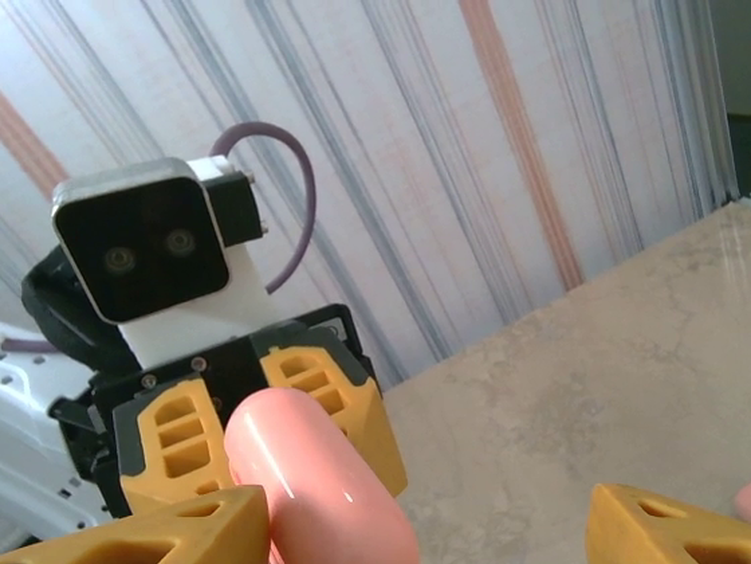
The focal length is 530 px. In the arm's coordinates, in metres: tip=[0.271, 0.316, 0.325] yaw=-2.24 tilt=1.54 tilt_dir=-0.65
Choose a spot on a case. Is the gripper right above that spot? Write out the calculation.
Case: pixel (335, 524)
Where the gripper would land: below the image
Gap right in the image ≈ -0.015 m
Gap up in the image ≈ -0.003 m
Image right, in the arm's axes = (cos(yaw), sin(yaw)) = (cos(-2.24), sin(-2.24)) = (-0.620, -0.784)
Image up, in the arm's axes = (-sin(yaw), cos(yaw)) = (0.784, -0.620)
Move = gap right * image right + gap up * image up = -0.015 * (-0.620, -0.784) + (-0.003) * (0.784, -0.620) = (0.007, 0.014) m
Goal = tip + move = (0.271, 0.316) + (0.007, 0.014) = (0.278, 0.330) m
Length of the move = sqrt(0.007^2 + 0.014^2) = 0.016 m
Lined up (within 0.02 m)? 0.016 < 0.02, so yes
